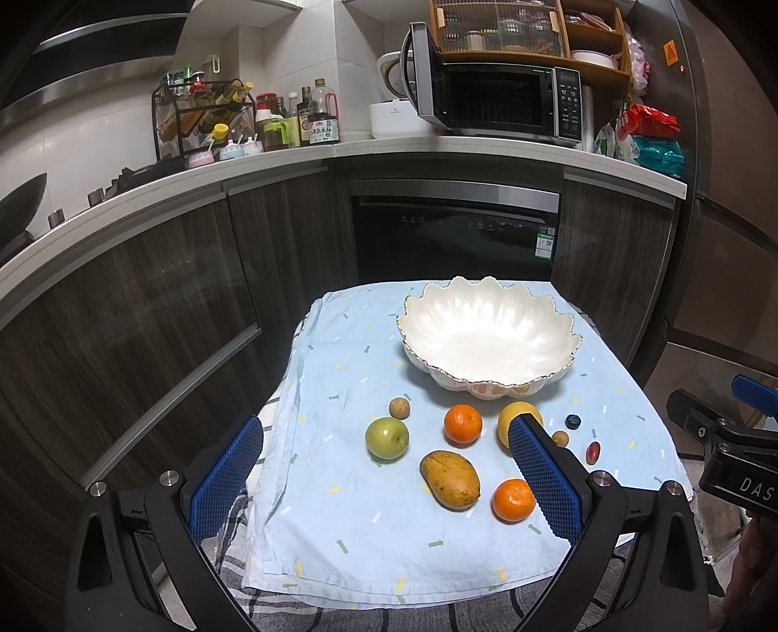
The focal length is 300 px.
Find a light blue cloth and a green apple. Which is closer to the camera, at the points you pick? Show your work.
Light blue cloth: at (344, 532), depth ≈ 24.6 cm
Green apple: at (387, 435), depth ≈ 30.3 cm
Depths: 24.6 < 30.3
Closer to the camera: light blue cloth
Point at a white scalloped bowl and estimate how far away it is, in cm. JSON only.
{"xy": [485, 339], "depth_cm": 48.9}
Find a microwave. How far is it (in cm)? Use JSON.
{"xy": [468, 99], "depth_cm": 69.6}
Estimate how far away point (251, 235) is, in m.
0.600
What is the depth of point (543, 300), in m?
0.471
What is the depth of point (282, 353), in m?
0.787
